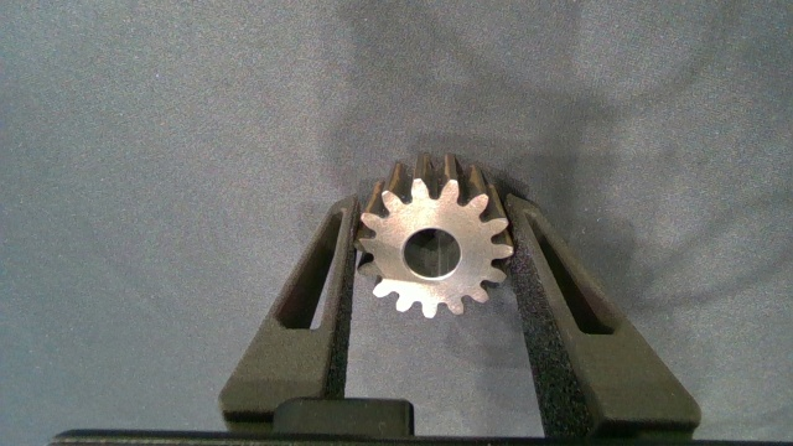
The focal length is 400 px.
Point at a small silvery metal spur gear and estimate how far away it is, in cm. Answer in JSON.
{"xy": [455, 205], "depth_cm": 10.3}
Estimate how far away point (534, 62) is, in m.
0.103
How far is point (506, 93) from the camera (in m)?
0.107
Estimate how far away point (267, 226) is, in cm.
13.3
